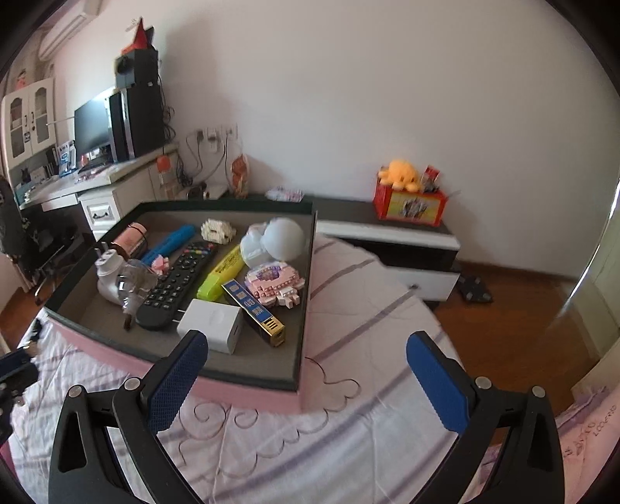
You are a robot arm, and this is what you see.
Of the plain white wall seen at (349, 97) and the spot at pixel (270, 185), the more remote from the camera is the spot at pixel (270, 185).
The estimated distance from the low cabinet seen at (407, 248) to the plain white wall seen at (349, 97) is 75 centimeters.
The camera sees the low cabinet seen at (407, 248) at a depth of 97 centimeters.
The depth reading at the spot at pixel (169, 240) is 29 centimeters.
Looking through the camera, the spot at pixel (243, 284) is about 25 centimeters away.
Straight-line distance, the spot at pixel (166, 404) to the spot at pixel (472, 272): 182 centimeters.
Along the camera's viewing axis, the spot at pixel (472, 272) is 140 centimeters out.
